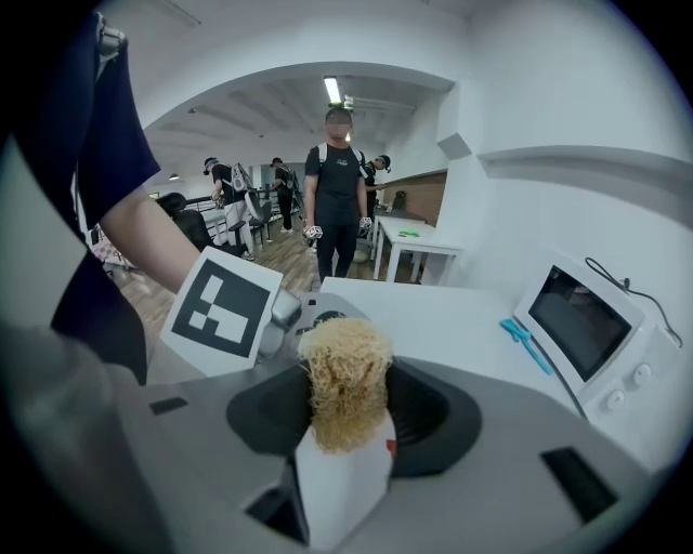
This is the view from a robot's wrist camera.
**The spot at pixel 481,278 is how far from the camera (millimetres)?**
1067mm

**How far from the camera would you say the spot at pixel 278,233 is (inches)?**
136.8in

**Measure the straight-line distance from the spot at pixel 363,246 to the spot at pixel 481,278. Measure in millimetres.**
1657mm

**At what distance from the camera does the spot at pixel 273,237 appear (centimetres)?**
321.0cm

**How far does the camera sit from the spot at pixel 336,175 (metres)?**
1.003m

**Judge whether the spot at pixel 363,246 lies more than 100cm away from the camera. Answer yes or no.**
yes

